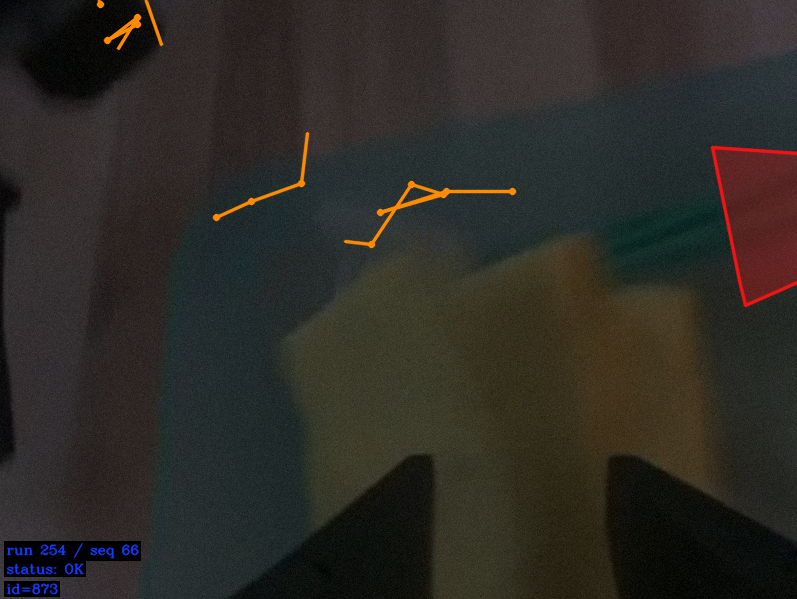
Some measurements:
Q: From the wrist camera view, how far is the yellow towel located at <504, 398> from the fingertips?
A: Roughly 3.3 cm
